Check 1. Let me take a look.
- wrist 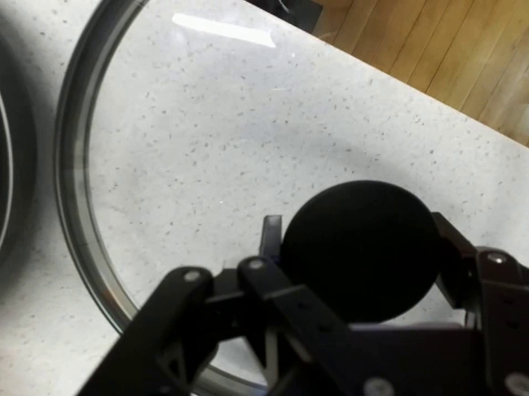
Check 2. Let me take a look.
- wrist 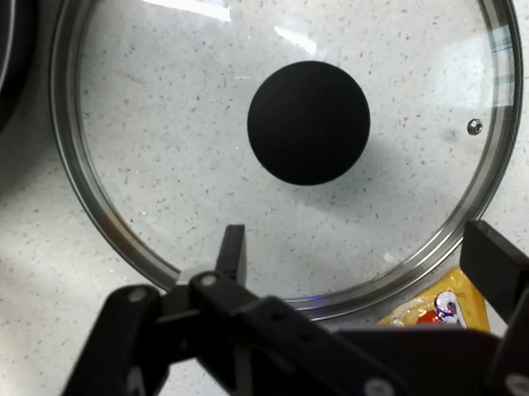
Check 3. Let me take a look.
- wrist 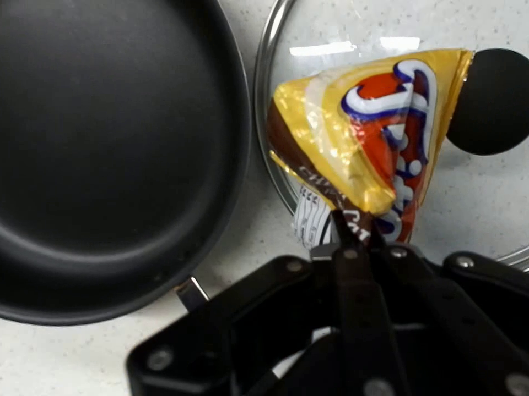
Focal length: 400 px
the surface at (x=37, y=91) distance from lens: 296 mm
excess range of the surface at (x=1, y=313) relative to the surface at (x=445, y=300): 186 mm
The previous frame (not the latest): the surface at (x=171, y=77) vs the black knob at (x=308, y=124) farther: the surface at (x=171, y=77)
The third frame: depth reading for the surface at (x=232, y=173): 267 mm
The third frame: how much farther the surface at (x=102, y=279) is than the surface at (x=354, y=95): 157 mm
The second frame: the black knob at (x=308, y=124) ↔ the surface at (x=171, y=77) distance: 106 mm
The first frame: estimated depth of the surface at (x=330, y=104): 274 mm
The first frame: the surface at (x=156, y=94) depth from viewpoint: 270 mm
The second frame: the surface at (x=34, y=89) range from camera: 242 mm
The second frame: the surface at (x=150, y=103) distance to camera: 248 mm
